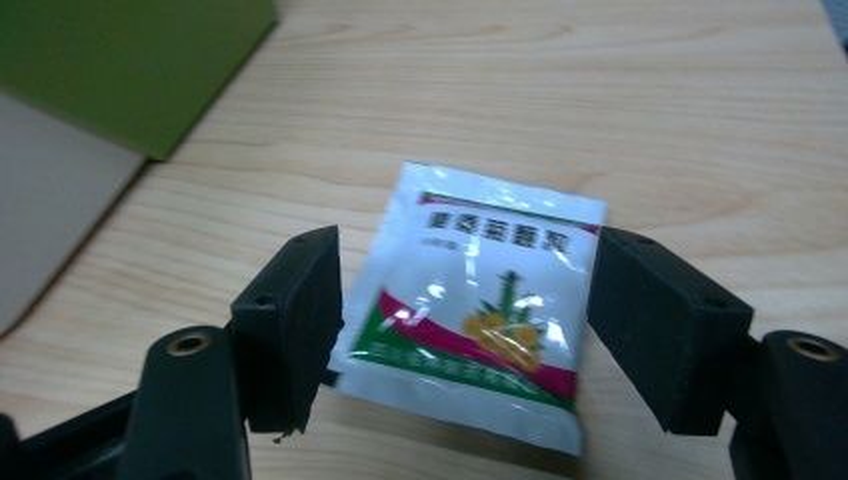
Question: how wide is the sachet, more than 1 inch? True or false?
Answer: true

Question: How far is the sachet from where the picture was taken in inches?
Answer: About 4.8 inches.

